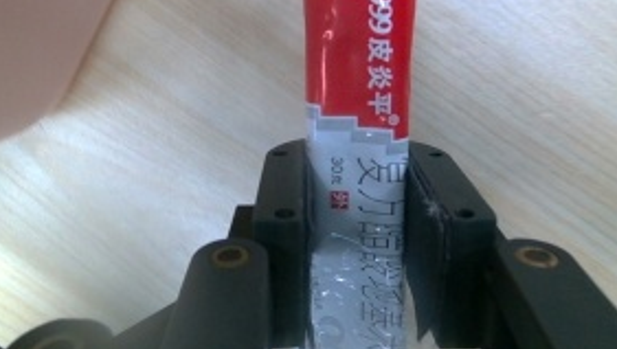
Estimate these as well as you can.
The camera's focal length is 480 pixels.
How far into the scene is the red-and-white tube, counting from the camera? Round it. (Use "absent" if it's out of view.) Relative to the camera, the red-and-white tube sits at a depth of 9 centimeters.
